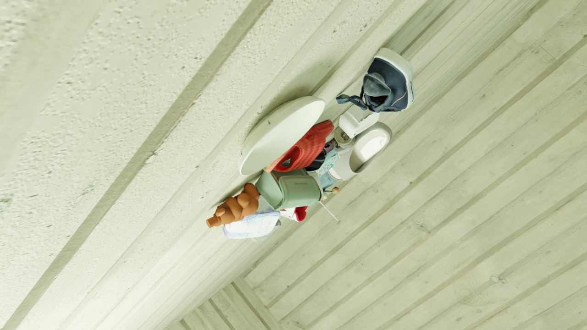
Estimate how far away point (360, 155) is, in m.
1.269
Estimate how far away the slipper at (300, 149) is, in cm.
93.1
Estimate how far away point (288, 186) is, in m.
0.909
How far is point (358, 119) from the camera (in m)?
1.040
